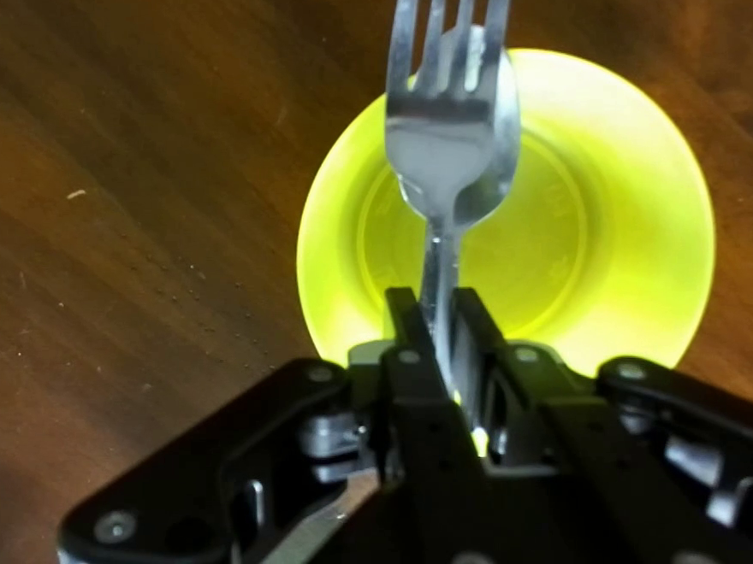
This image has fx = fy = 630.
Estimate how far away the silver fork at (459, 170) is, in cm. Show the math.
Physical size ≈ 3.3 cm
Edge pixels: (395, 170), (513, 170)
Apparent size = 513 - 395 = 118 px
Depth = focal length * physical size / apparent size = 630 * 3.3 / 118 = 17.6 cm
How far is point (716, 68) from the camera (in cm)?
21.5
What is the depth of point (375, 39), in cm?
21.7
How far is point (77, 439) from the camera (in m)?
0.252
